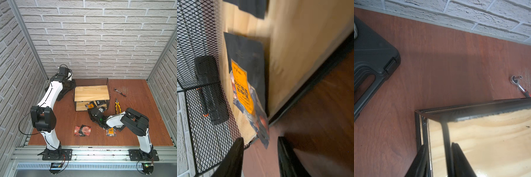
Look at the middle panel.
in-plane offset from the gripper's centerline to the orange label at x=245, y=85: Left 0.018 m, up 0.045 m.
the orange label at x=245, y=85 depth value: 0.100 m.
